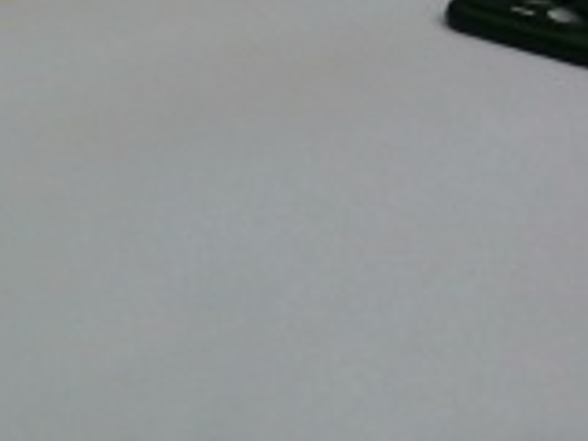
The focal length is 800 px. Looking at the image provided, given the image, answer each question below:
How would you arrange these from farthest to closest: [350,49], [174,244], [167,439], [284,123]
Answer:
[350,49], [284,123], [174,244], [167,439]

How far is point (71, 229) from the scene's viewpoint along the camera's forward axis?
25.0 cm

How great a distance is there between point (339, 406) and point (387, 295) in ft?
0.141

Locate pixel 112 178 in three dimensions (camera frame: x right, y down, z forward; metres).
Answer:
(-0.064, -0.015, 0.272)

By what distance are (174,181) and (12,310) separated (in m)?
0.075

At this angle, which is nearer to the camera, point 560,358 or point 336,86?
point 560,358

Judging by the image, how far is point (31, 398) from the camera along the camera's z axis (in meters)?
0.197

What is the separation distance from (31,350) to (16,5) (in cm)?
23.4

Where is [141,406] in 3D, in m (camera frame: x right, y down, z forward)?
(-0.039, 0.047, 0.198)

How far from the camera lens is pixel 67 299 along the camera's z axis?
226mm

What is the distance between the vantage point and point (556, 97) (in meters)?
0.324

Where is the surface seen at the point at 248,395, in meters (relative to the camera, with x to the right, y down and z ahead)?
(-0.012, 0.044, 0.203)

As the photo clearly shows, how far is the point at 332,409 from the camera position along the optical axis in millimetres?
201

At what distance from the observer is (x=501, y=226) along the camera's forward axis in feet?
0.854

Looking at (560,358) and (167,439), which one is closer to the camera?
(167,439)

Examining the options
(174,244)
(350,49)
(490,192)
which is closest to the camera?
(174,244)

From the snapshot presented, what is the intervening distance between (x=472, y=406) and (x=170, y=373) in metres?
0.076

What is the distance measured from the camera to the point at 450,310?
0.755 ft

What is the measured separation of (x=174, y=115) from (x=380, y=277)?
112 mm

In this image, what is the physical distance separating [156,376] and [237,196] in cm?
7.9

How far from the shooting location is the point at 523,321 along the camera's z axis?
0.228m

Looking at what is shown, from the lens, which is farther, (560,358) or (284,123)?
(284,123)

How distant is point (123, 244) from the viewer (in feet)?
0.804
